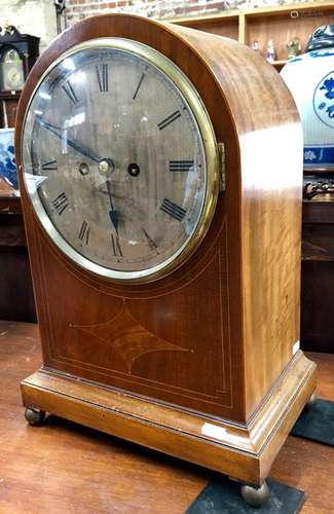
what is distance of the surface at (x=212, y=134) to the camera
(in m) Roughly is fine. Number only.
0.62
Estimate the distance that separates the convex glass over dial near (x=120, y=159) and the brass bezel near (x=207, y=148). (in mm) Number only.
91
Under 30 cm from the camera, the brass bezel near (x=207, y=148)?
Nope
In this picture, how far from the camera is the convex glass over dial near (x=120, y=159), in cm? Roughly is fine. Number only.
68
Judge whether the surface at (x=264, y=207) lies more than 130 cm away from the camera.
Nope
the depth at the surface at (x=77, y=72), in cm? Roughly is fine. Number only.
68
